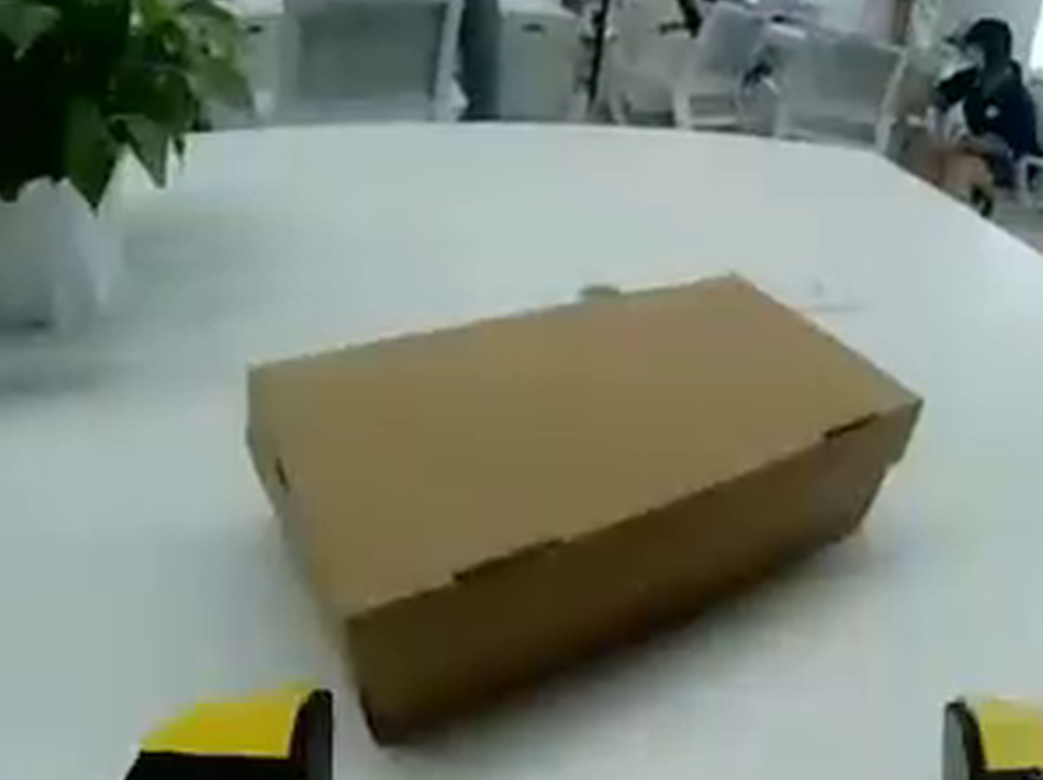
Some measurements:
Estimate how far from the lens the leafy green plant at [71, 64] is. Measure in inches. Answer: 14.5 inches
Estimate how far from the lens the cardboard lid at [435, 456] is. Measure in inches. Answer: 11.1 inches
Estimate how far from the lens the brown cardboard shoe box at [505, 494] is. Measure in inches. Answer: 10.6 inches
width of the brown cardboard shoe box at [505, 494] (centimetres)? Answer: 16.7 centimetres
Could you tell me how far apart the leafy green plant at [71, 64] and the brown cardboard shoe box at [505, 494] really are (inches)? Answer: 17.3 inches
